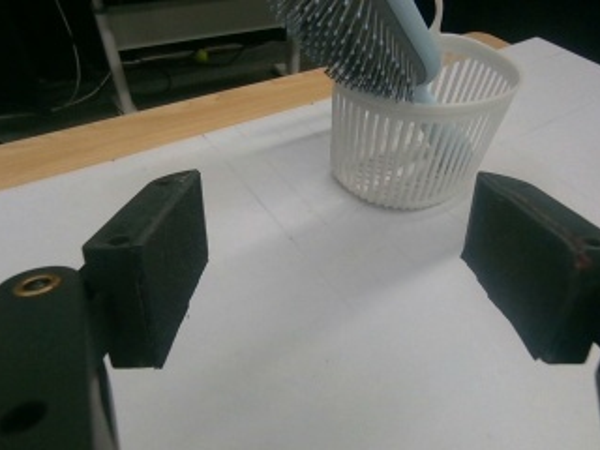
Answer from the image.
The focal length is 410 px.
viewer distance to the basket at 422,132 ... 26 centimetres
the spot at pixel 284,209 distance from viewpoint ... 31 centimetres
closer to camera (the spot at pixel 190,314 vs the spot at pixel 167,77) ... the spot at pixel 190,314
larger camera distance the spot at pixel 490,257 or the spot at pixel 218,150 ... the spot at pixel 218,150
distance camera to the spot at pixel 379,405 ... 21 centimetres
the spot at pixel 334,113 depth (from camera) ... 29 centimetres
